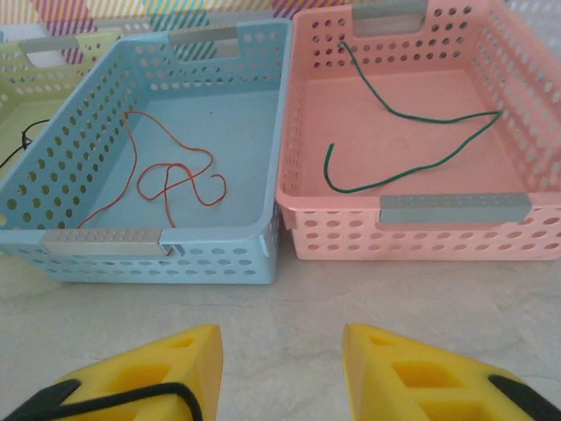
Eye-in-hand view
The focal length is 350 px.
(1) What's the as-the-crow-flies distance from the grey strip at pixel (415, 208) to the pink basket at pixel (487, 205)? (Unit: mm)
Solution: 38 millimeters
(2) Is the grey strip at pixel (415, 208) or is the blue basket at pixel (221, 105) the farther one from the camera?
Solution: the blue basket
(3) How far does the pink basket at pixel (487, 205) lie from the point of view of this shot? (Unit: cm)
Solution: 19 centimeters
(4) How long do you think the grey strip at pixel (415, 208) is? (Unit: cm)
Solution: 8 centimeters
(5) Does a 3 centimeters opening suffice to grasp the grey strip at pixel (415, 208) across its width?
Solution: yep
